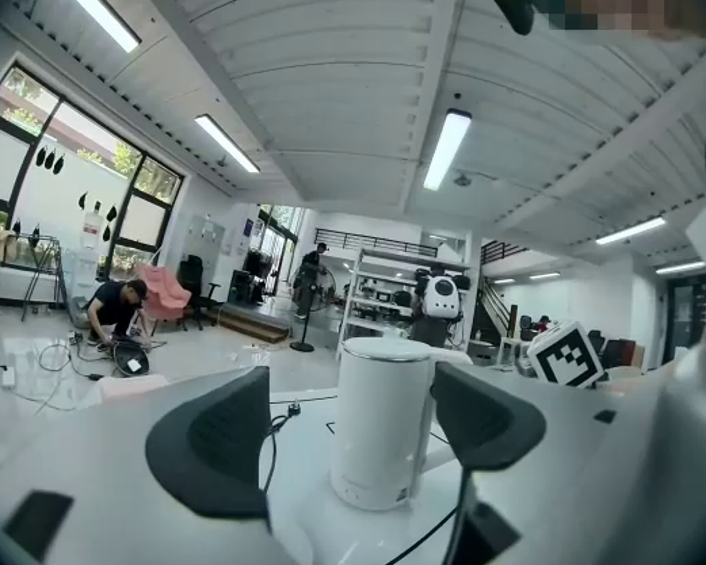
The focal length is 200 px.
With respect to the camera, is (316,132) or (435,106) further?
(316,132)

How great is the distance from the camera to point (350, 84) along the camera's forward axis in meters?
1.36

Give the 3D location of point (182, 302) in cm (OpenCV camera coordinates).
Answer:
(-240.0, 31.1, 240.2)

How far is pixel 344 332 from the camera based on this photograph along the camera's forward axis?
10.352 feet

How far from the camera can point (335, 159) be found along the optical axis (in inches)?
102.51

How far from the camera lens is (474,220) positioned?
3.44 metres

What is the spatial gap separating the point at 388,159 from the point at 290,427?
9.033ft

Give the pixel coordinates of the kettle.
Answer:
(384, 417)

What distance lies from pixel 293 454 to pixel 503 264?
562.8cm

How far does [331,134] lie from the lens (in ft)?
6.91

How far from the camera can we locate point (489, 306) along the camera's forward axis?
15.010ft

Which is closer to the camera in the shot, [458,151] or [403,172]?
[458,151]

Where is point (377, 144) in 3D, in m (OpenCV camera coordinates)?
(0.288, -1.658, 2.138)

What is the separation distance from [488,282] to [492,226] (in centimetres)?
190.4

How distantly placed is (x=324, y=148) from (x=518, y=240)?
3.88 m

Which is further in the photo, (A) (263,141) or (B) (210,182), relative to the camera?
(B) (210,182)

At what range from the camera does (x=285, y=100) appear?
64.20 inches

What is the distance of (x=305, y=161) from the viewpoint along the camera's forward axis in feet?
9.10
